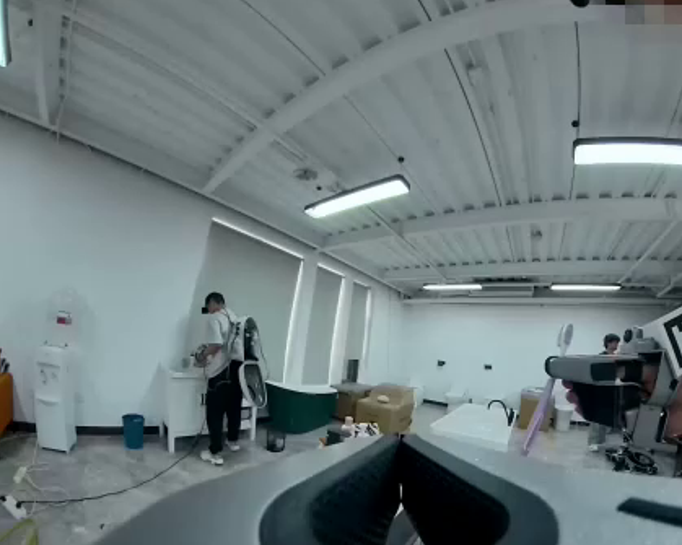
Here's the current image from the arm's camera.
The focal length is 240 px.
the spot at pixel x=368, y=414 depth (from camera): 3.00 metres.
farther target (the spot at pixel x=402, y=160, the spot at pixel x=498, y=239): The spot at pixel x=498, y=239.
camera-to-spot at pixel x=262, y=339 distance: 3.34 metres.
depth at the spot at pixel x=217, y=134: 2.06 metres.
